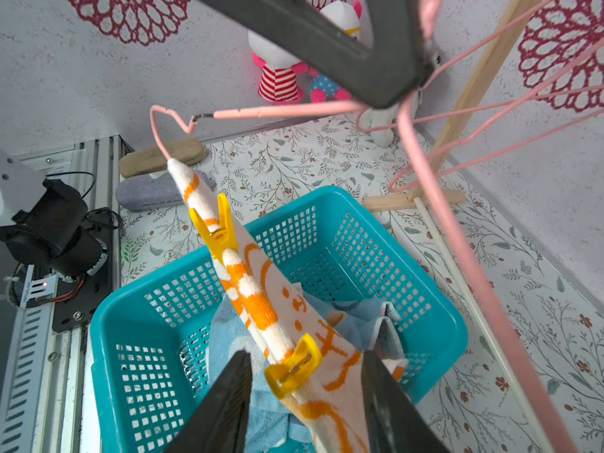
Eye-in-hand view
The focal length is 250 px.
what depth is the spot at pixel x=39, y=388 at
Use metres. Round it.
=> 0.33
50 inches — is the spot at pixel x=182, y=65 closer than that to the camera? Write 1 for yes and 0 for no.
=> 1
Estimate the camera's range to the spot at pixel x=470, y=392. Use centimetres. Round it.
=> 34
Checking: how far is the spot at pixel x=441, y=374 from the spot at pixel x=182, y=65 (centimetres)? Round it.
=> 68
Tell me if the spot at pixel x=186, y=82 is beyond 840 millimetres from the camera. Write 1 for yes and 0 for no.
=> 0
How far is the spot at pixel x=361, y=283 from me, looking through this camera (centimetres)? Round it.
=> 41
